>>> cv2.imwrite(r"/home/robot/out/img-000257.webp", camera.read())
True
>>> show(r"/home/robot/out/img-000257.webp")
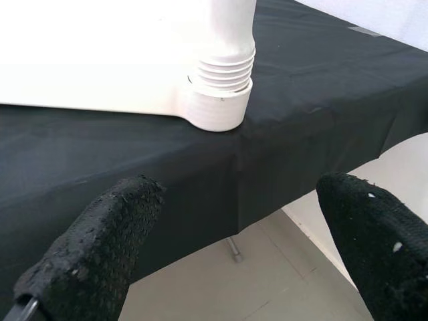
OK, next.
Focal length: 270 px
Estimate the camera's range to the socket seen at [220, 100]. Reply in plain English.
The depth is 246 mm.

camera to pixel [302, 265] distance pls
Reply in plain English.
Around 917 mm.

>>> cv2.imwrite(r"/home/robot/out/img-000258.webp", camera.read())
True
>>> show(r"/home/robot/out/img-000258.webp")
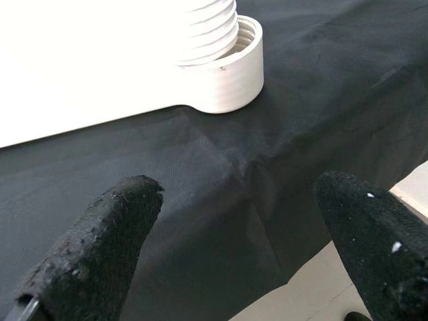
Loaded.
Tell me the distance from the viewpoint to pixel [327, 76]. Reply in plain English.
213 mm, roughly.

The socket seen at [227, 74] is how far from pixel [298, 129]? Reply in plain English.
Just about 62 mm.

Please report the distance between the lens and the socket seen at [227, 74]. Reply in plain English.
About 185 mm from the camera.

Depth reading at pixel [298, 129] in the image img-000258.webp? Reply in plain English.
Around 191 mm.

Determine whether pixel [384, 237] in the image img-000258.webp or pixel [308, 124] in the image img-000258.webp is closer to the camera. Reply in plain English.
Pixel [384, 237] in the image img-000258.webp, I think.

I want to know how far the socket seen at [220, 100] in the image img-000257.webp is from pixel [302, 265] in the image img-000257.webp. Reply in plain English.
They're about 839 mm apart.

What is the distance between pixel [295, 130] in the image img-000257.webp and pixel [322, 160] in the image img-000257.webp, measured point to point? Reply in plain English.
It's about 75 mm.

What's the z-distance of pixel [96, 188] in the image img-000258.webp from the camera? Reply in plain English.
The camera is 196 mm from pixel [96, 188] in the image img-000258.webp.

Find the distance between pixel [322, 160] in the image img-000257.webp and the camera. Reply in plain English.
Close to 350 mm.

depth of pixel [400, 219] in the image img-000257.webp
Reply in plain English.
Maybe 68 mm.

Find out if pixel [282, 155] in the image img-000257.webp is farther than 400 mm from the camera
No

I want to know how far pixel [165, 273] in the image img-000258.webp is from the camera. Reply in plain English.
173 mm.

